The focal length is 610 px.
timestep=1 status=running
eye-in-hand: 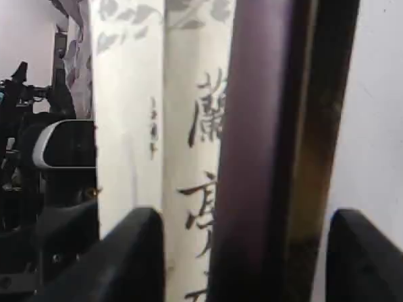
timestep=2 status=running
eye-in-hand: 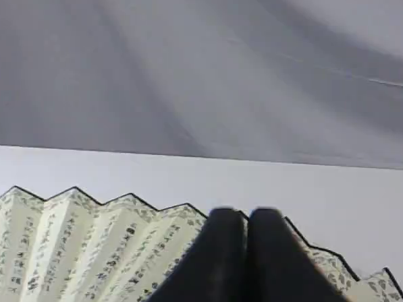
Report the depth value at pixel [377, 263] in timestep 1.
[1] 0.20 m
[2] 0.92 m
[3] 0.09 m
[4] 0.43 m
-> 3
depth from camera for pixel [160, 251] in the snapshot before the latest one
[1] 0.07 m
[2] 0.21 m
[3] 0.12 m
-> 3
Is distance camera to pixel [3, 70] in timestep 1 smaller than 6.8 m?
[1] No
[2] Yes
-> 2
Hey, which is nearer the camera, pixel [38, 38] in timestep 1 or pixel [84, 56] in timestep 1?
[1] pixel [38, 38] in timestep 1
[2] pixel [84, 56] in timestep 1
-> 2
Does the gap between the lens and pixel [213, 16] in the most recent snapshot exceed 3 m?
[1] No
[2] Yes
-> 1
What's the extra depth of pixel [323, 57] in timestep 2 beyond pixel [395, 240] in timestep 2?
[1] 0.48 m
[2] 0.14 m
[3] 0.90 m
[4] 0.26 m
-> 3
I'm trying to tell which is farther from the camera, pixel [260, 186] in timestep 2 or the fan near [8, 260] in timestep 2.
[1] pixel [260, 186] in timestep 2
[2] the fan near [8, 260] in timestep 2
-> 1
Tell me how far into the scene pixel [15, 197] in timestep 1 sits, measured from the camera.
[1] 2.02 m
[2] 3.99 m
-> 1
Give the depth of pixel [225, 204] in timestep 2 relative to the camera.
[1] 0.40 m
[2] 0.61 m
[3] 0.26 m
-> 2
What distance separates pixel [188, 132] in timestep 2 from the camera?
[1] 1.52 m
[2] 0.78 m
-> 1
